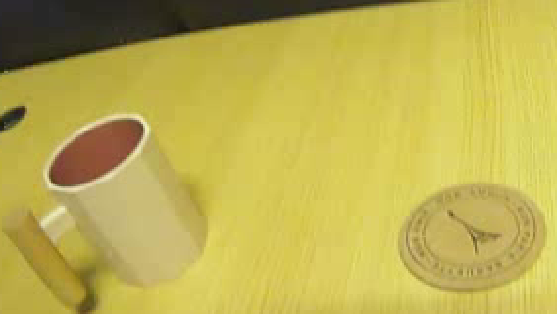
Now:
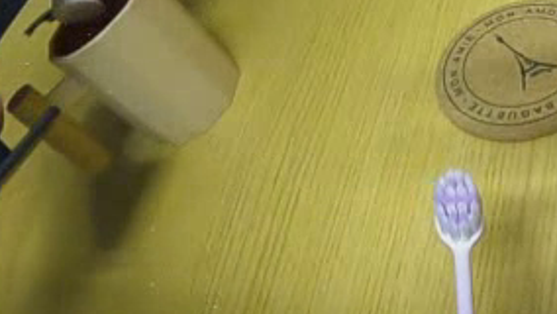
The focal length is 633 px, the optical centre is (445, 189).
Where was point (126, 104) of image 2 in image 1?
[115, 246]
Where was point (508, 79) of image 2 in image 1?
[462, 245]
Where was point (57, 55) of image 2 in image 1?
[57, 190]
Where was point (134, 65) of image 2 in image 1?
[127, 209]
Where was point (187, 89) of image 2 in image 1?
[166, 236]
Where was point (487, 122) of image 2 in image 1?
[448, 277]
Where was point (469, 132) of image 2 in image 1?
[433, 285]
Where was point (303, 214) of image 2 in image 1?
out of view
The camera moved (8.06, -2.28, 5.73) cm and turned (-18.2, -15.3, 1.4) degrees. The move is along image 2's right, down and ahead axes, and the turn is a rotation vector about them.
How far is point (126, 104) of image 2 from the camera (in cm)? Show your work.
Same point in image 1: (115, 246)
Lens distortion: too large to triangulate
Depth by eye: about 33.9 cm
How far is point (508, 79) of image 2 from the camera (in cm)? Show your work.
Same point in image 1: (462, 245)
Lens distortion: too large to triangulate
Depth by eye: about 31.1 cm
